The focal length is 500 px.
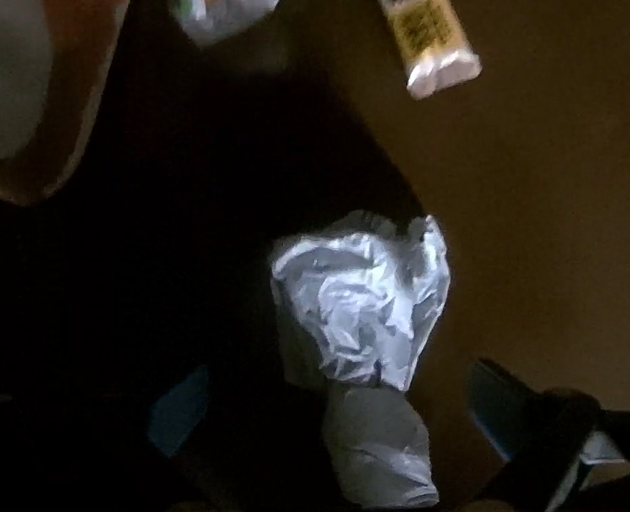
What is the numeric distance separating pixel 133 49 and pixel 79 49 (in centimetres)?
3.0

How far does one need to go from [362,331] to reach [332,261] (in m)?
0.020

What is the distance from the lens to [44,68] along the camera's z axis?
22.5 centimetres

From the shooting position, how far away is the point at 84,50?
0.749 ft

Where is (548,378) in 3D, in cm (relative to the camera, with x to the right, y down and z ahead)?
(9.4, 5.0, 18.6)

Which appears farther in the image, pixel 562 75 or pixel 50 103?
pixel 50 103

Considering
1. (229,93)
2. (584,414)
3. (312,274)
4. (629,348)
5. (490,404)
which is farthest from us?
(229,93)

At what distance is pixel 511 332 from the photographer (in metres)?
0.191

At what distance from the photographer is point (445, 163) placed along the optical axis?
19.6cm

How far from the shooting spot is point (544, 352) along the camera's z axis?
18.6 centimetres

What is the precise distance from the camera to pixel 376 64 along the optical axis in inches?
7.94

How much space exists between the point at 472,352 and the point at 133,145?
191 mm

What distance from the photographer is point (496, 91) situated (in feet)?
0.611

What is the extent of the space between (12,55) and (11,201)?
9.0cm

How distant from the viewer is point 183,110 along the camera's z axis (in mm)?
234

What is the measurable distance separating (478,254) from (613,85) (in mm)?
90

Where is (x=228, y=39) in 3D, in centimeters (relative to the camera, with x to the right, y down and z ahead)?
(-4.2, -10.3, 22.3)

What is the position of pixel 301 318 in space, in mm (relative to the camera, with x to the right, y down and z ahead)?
(-4, 16, 128)

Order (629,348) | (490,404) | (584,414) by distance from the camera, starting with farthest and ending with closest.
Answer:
(629,348) → (490,404) → (584,414)

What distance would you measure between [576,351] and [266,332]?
5.28 inches

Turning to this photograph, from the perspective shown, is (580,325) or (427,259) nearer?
(427,259)

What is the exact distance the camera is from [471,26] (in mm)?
187

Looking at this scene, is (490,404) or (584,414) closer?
(584,414)
